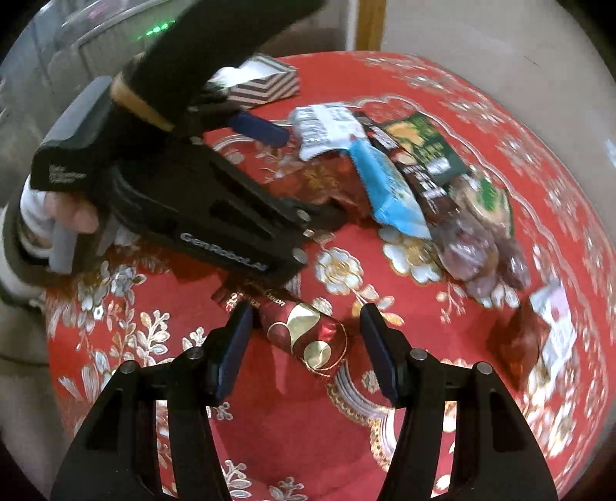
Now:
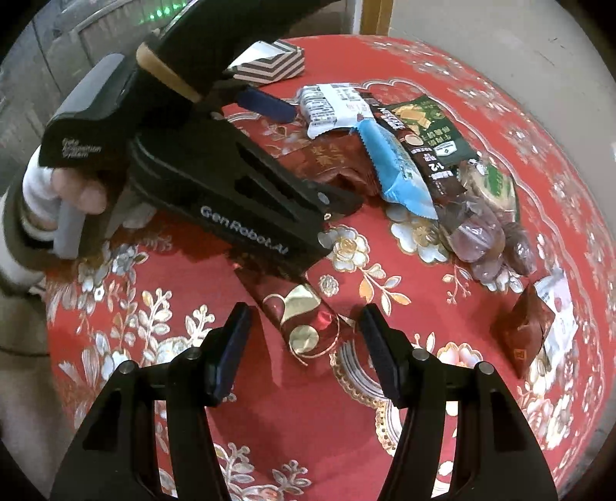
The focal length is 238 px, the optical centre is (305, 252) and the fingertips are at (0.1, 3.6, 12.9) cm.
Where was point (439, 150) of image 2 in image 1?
[432, 168]
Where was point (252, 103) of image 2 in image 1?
[242, 126]
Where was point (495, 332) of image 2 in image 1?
[491, 347]
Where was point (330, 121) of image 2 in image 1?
[322, 142]
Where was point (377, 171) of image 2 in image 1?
[368, 193]
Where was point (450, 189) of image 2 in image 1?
[443, 207]
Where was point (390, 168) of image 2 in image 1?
[381, 189]
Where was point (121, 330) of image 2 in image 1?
[120, 349]
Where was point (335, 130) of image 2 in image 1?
[327, 152]
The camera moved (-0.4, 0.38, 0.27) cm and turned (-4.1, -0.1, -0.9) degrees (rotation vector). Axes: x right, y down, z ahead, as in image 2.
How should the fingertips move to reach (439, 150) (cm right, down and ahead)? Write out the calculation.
In image 1: (432, 168)
Lens distortion: too large to triangulate
Estimated depth ≈ 16.0 cm
Right of the camera ≈ 11.1 cm
Down from the camera ≈ -8.3 cm
From the fingertips = (right, down, depth) − fingertips = (11.1, -8.3, 16.0) − (0.1, 3.6, 12.9) = (11.0, -11.9, 3.1) cm
Between the fingers? no
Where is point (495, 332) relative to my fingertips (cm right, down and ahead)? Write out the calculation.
In image 1: (491, 347)
Lens distortion: too large to triangulate
Estimated depth ≈ 11.7 cm
Right of the camera ≈ 13.1 cm
Down from the camera ≈ 5.6 cm
From the fingertips = (right, down, depth) − fingertips = (13.1, 5.6, 11.7) − (0.1, 3.6, 12.9) = (13.0, 2.0, -1.2) cm
Between the fingers? no
